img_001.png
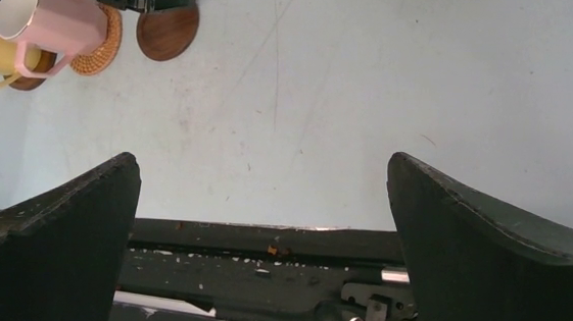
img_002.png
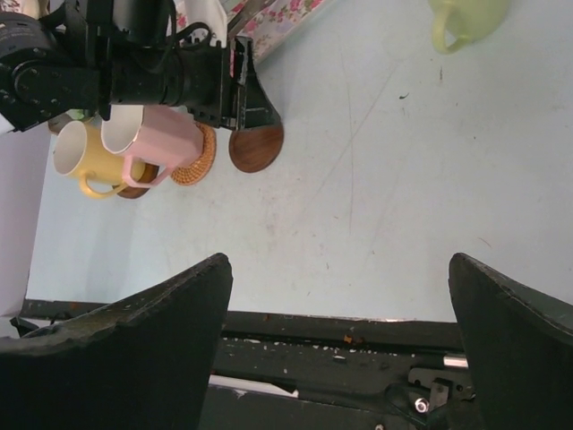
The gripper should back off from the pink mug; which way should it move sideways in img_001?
right
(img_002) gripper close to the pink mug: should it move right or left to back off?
right
